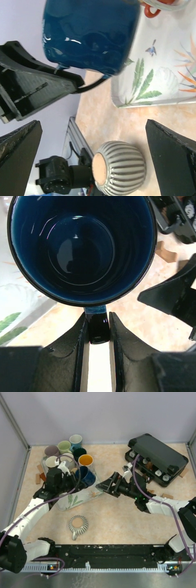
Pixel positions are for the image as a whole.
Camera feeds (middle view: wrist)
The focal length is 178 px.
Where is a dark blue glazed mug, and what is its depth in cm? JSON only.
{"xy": [82, 248], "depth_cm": 14.7}
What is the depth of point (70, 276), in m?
0.148
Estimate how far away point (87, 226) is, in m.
0.142
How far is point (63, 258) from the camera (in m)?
0.144
